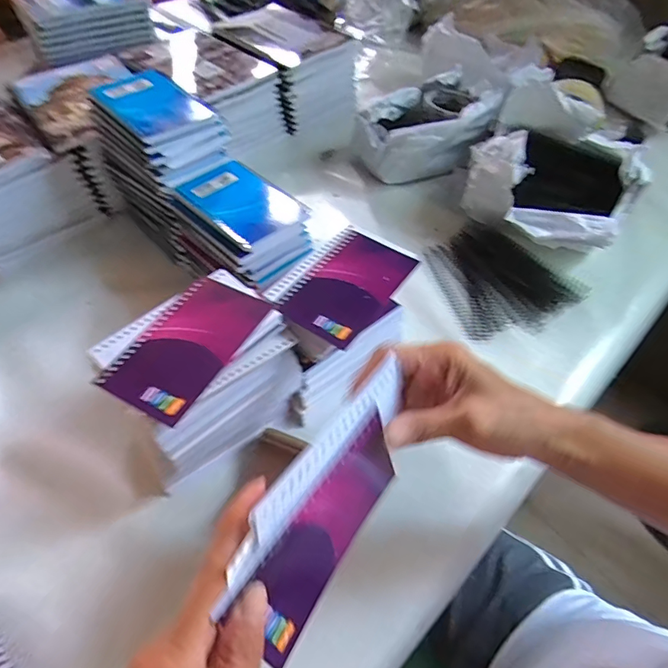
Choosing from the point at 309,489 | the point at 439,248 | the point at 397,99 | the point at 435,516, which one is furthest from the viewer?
the point at 397,99

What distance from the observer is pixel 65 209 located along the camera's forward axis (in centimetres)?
58.1

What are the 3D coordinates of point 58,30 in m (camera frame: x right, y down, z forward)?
(-0.493, -0.543, 0.806)

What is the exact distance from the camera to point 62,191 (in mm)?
565

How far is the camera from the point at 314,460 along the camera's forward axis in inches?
8.83

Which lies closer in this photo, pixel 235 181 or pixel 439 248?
pixel 235 181

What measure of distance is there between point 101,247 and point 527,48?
83.2 centimetres

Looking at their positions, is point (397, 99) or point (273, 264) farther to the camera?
point (397, 99)

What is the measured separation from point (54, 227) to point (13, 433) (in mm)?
284

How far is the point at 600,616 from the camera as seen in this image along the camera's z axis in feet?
1.40

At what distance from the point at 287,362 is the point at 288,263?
134 mm

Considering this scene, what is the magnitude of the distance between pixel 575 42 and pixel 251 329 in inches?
36.63

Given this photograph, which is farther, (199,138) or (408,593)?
(199,138)

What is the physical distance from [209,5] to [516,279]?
108.9cm

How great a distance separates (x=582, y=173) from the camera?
0.59m

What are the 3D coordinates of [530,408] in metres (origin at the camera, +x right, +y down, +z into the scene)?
(0.122, 0.046, 0.279)

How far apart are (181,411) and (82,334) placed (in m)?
0.26

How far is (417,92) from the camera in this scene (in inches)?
26.49

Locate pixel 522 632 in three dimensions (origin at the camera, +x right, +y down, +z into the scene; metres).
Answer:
(0.184, 0.291, 0.440)

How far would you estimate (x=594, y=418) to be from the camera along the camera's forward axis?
0.31 m

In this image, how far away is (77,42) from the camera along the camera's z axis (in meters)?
0.83

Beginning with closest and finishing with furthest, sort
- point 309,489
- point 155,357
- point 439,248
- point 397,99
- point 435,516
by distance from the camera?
point 309,489, point 155,357, point 435,516, point 439,248, point 397,99

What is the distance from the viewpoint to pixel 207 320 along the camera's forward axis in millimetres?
371
